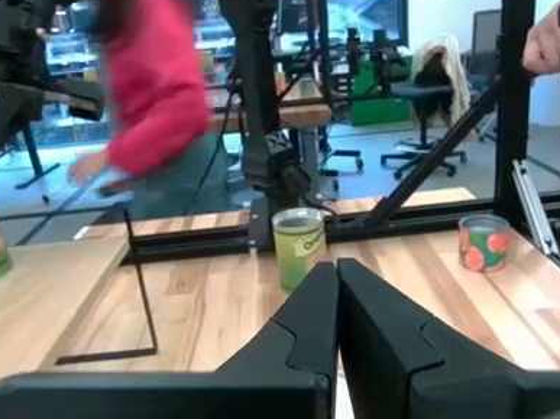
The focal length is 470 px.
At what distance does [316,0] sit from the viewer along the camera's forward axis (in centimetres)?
250.5

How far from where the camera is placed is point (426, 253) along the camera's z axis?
27.55 inches

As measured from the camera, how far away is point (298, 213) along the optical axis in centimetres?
63.2

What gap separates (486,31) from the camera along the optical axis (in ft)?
14.497

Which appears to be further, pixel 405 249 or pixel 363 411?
pixel 405 249

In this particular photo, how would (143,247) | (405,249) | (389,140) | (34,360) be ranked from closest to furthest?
(34,360) → (405,249) → (143,247) → (389,140)

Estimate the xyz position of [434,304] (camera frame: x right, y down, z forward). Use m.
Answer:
(0.191, 0.117, 0.578)

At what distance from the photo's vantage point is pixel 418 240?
74.3cm

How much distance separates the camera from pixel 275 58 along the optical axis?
266.4 centimetres

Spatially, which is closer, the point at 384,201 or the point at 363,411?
the point at 363,411

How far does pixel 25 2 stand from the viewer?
1.357ft

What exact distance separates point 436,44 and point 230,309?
125.20 inches

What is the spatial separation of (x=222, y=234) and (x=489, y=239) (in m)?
0.415

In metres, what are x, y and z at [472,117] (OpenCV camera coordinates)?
(0.290, -0.139, 0.697)

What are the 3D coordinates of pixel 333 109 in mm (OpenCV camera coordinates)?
(243, -457, 2117)

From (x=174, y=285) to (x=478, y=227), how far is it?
0.436m

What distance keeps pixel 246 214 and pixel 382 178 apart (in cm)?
257.8

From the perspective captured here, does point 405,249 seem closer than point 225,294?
No

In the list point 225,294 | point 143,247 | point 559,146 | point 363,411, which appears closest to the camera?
point 363,411

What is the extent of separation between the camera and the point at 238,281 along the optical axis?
683 mm

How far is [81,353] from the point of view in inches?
21.99

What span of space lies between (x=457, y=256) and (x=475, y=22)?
455.1 centimetres

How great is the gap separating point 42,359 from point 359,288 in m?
0.293
